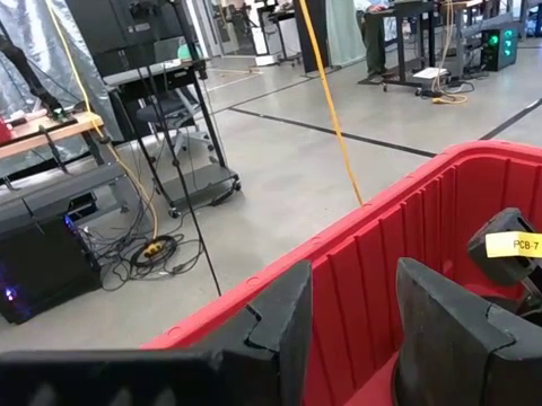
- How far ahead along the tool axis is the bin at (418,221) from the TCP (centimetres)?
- 25.8 cm
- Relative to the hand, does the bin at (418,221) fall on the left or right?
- right
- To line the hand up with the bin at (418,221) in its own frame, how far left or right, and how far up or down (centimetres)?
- right 9.3 cm, down 8.9 cm
